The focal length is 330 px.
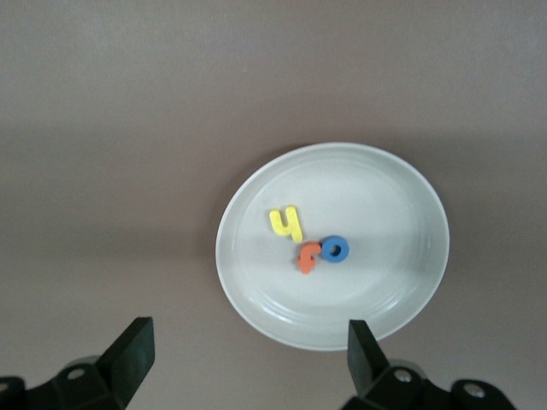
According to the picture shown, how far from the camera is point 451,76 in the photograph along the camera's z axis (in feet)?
0.846

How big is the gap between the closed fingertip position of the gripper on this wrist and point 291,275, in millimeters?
152

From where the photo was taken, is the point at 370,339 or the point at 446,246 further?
the point at 446,246

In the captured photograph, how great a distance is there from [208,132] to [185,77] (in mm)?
47

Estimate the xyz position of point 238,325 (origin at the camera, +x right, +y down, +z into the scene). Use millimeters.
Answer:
(-39, 124, 342)

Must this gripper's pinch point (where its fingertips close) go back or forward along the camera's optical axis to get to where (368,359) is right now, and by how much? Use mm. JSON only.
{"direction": "back", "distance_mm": 49}

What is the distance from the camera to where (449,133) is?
272mm

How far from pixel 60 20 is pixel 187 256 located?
0.218 meters

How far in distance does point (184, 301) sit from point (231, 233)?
4.00 inches

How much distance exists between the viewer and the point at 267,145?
279mm

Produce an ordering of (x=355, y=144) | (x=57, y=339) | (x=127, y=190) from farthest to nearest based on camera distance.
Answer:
(x=57, y=339) → (x=127, y=190) → (x=355, y=144)

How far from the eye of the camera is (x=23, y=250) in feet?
1.048

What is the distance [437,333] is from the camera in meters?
0.338

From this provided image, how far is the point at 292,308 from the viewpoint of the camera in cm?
32.3

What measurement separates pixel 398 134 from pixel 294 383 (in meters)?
0.286

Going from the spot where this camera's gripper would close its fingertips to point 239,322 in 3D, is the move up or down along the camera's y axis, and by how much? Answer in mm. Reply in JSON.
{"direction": "down", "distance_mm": 60}

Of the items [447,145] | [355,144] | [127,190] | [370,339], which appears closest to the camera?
[370,339]

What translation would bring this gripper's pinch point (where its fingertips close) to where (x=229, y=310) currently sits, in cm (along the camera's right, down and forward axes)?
(-3.6, 4.7, 17.3)

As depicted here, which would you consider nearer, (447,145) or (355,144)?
(355,144)

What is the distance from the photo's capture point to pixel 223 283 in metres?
0.293

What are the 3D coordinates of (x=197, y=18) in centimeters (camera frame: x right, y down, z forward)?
(-6.0, -14.3, 24.9)

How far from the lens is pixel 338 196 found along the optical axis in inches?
11.29

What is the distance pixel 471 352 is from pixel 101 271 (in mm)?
389

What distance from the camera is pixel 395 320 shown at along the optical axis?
31.0cm

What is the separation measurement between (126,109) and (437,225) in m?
0.278

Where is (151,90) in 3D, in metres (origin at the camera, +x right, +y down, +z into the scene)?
(-0.101, -0.094, 0.268)

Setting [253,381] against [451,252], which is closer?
[451,252]
